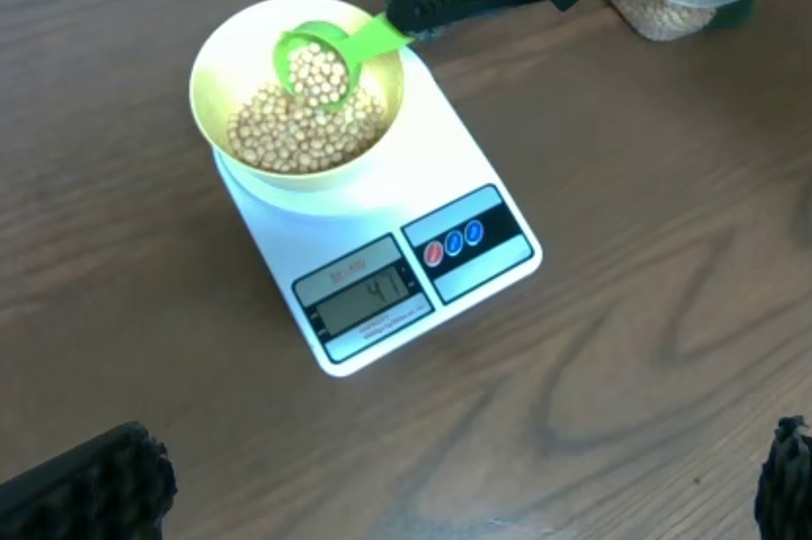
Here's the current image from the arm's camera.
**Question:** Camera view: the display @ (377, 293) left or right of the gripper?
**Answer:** left

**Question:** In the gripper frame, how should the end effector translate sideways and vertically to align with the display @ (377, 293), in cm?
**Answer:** left: 5.5 cm and down: 11.7 cm

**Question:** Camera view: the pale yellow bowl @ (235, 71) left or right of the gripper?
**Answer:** left

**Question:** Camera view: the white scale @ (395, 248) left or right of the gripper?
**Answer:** left

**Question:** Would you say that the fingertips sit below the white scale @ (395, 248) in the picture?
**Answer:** yes

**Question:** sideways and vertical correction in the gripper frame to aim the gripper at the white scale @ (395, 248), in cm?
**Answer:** left: 4.6 cm and down: 9.7 cm

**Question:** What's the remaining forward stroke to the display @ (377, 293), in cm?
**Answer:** 25.3 cm

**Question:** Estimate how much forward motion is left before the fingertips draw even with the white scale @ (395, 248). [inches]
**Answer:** 10.7 in

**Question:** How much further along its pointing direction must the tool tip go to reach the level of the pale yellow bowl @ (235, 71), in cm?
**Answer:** 31.2 cm

